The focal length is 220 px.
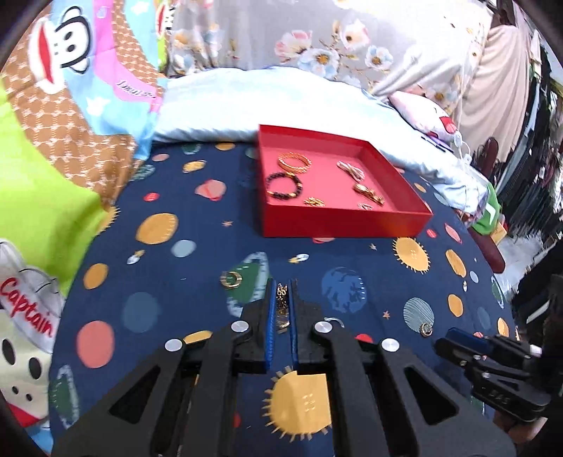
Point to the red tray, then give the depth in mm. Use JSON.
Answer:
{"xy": [337, 220], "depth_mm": 238}

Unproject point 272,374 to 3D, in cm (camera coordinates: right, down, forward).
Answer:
(-0.7, 11.7, 14.5)

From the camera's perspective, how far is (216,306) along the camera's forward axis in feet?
0.586

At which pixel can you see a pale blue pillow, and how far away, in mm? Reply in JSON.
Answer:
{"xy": [246, 102], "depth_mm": 502}

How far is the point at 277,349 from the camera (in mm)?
161

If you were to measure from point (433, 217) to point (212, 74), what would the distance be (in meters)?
0.991

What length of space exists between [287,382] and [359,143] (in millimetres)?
447

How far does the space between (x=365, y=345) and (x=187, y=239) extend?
0.210 metres

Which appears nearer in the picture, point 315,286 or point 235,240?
point 315,286

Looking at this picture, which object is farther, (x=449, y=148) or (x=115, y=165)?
(x=449, y=148)

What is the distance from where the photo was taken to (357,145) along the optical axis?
0.425 meters

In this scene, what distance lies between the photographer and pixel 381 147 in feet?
1.514

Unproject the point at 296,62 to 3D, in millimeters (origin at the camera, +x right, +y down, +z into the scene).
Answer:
(79, -866, 889)

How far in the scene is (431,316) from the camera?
19.9 cm

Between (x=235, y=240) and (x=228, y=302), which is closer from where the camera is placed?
(x=228, y=302)

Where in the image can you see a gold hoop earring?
[231,280]

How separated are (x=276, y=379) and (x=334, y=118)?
1.984 ft

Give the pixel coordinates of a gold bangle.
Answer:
(295, 162)

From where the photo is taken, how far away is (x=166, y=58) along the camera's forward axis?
0.612 m

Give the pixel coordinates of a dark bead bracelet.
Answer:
(284, 185)

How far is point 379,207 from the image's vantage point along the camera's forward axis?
1.080 ft

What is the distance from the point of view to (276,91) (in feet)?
2.246

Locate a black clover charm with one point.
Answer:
[282,309]
